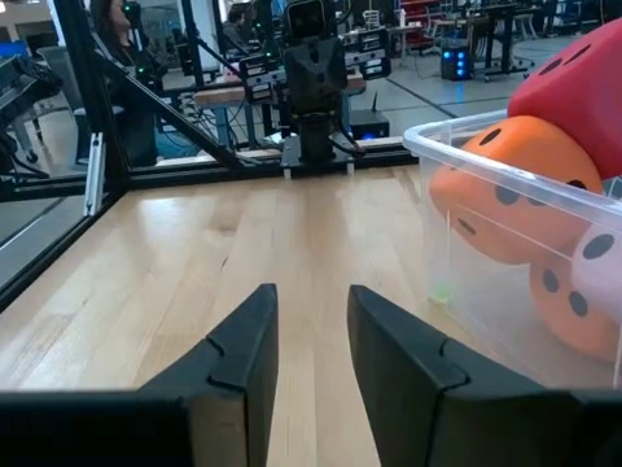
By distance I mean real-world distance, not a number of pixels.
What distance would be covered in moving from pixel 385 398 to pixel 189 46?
2203 millimetres

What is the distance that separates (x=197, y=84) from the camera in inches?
79.74

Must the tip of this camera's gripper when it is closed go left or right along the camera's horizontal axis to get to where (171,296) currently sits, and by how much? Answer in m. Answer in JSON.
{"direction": "left", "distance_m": 0.144}

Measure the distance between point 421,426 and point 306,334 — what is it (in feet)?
0.961

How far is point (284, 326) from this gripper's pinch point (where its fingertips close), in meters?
0.264

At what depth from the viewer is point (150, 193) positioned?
70.9cm

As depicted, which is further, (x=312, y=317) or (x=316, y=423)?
(x=312, y=317)

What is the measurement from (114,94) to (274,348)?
2.330 feet

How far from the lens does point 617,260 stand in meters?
0.214

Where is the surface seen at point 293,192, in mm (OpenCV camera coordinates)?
(-29, -64, 656)

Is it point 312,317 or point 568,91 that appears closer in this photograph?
point 568,91

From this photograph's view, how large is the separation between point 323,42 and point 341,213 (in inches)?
8.48

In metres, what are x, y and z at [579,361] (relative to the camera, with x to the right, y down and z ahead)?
(0.154, 0.074, 0.254)

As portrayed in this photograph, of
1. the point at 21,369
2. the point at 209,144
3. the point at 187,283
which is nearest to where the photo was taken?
the point at 21,369

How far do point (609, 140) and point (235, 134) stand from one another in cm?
188.4

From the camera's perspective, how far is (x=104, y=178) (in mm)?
698

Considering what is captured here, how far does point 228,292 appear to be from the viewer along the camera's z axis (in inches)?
16.49

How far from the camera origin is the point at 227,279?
1.442ft

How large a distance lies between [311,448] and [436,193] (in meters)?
0.198

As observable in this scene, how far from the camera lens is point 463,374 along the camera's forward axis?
0.211 feet

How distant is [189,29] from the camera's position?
193.6 cm

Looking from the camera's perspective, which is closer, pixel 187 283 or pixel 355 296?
pixel 355 296

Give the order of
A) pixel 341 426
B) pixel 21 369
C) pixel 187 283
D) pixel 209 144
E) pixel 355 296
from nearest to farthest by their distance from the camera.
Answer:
pixel 355 296
pixel 341 426
pixel 21 369
pixel 187 283
pixel 209 144

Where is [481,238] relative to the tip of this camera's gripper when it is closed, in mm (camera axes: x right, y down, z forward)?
(115, -15, 191)

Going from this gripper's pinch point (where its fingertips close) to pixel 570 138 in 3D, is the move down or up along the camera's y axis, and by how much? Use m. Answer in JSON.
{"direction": "up", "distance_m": 0.079}

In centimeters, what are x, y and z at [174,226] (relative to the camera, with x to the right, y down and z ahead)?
(-19.3, -1.0, 57.8)

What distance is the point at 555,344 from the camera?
26.9cm
